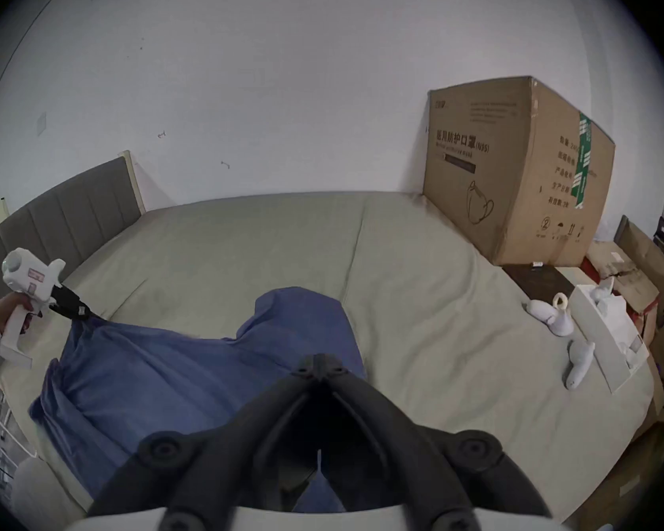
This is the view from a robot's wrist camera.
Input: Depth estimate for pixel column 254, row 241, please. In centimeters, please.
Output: 59.8 centimeters
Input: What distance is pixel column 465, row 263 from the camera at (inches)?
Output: 20.2 inches
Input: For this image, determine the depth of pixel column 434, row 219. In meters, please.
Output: 0.731 meters
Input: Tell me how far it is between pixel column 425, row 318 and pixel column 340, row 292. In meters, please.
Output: 0.165 meters
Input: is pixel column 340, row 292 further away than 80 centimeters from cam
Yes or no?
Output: No
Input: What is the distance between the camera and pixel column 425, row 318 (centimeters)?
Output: 37.1 centimeters
